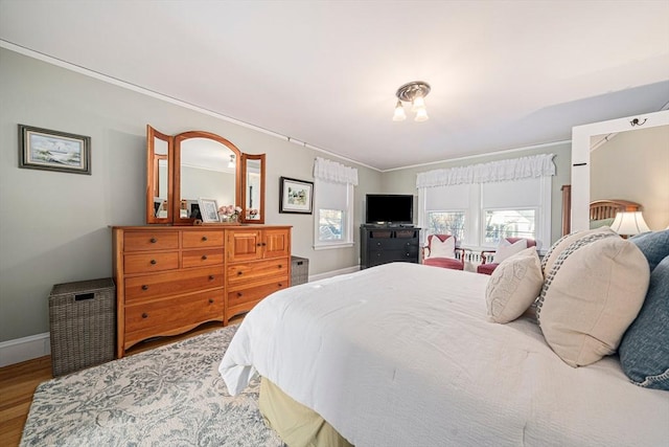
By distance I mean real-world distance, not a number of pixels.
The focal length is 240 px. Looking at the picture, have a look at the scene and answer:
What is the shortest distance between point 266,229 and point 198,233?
741mm

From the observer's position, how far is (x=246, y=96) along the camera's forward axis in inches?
97.0

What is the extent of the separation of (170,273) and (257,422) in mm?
1491

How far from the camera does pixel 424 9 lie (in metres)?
1.40

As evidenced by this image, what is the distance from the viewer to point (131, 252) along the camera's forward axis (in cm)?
194

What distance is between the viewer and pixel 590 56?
1738mm

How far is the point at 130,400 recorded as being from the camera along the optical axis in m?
1.48

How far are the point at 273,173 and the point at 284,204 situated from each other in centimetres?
50

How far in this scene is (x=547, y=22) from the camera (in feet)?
4.81

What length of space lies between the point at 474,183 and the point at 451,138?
4.12ft

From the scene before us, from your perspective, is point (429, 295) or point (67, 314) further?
point (67, 314)

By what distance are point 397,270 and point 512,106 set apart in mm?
2177

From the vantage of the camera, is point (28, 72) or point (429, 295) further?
point (28, 72)

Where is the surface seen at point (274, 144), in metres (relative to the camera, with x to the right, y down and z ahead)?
(-0.89, -1.16, 3.52)

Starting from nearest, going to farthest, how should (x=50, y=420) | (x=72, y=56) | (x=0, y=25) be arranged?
(x=50, y=420) → (x=0, y=25) → (x=72, y=56)

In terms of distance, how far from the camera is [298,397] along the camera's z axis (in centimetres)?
101

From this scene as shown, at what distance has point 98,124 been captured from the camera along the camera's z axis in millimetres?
2160

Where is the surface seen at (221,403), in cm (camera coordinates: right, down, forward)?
(-70, 111, 146)

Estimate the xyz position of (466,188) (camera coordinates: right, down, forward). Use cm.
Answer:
(248, -65, 445)

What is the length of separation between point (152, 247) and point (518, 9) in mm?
3090

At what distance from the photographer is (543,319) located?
89 centimetres

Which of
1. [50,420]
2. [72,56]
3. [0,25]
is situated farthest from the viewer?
[72,56]

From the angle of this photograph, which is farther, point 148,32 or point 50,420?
point 148,32
